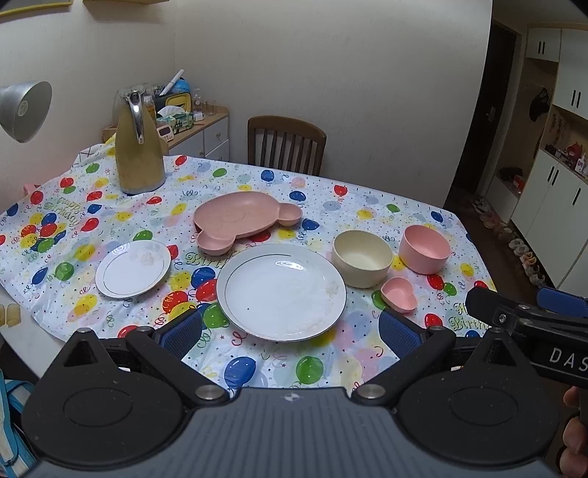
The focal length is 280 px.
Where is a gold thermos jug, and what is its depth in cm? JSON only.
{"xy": [139, 147], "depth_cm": 58.6}
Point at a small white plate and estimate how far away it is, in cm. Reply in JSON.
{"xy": [133, 268], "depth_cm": 44.4}
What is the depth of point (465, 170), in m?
2.625
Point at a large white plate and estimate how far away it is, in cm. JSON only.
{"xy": [281, 290], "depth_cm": 44.8}
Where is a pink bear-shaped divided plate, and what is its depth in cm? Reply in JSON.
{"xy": [242, 220], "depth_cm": 59.3}
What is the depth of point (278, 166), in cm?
143.4
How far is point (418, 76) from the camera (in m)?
1.038
